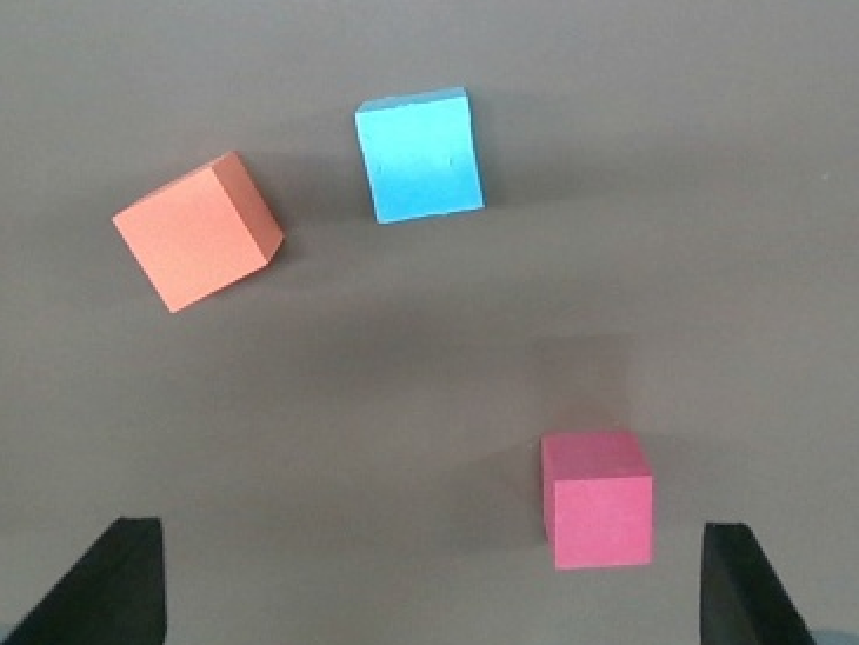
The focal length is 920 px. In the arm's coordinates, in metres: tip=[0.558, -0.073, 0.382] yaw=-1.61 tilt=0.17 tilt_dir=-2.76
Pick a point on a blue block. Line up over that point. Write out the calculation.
Blue block: at (420, 156)
Where the gripper would land: (432, 168)
Error right in the picture: about -0.006 m
Error up in the picture: about 0.007 m
Picture right, in the arm's axes = (cos(yaw), sin(yaw)) = (cos(-1.61), sin(-1.61)) = (-0.039, -0.999)
Picture up, in the arm's axes = (-sin(yaw), cos(yaw)) = (0.999, -0.039)
Move = error right * picture right + error up * picture up = -0.006 * (-0.039, -0.999) + 0.007 * (0.999, -0.039) = (0.007, 0.006) m
New position = tip + move = (0.558, -0.073) + (0.007, 0.006) = (0.565, -0.067) m
Distance to move = sqrt(0.007^2 + 0.006^2) = 0.009 m
Lined up already (within 0.02 m)? 0.009 < 0.02, so yes
